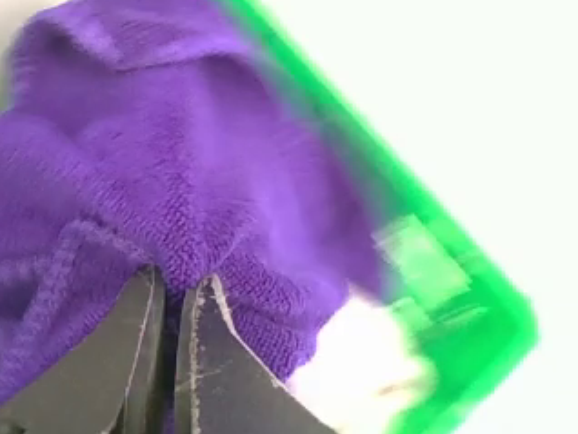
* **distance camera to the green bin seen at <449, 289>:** 35 cm.
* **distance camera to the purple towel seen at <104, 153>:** 15 cm.
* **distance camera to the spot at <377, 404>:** 35 cm.
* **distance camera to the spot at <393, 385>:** 35 cm.
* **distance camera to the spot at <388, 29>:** 40 cm.
